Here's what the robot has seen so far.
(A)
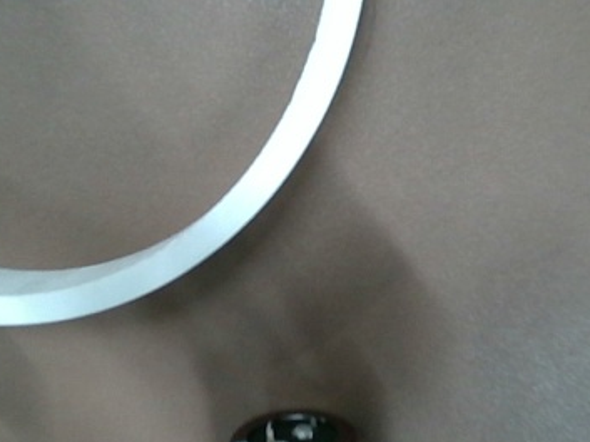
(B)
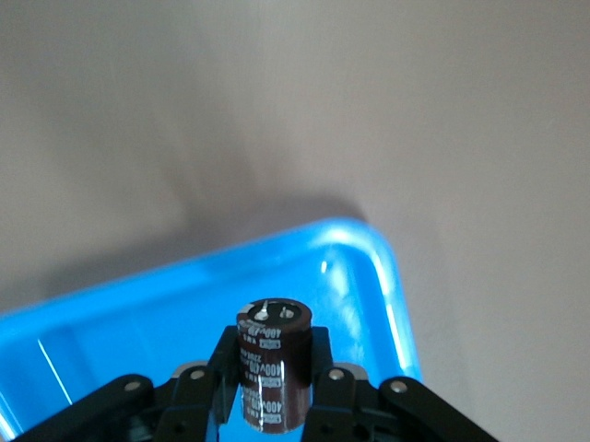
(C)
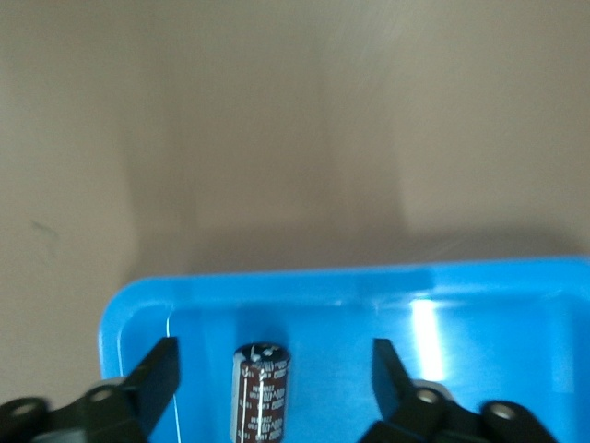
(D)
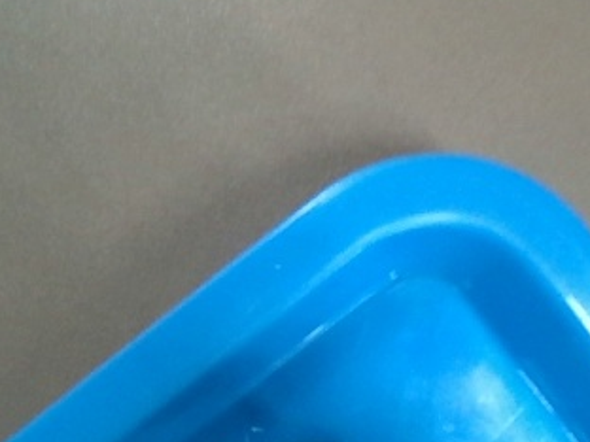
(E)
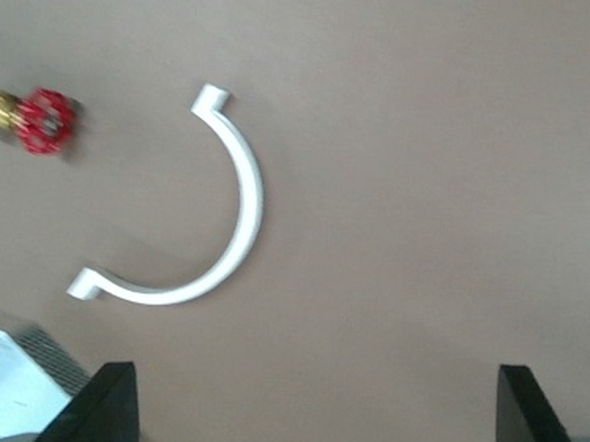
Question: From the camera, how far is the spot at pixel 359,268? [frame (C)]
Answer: The depth is 0.192 m.

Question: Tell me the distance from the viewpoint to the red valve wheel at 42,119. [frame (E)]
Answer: Depth: 0.472 m.

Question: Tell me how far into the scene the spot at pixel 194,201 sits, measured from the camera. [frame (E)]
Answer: It's about 0.499 m away.

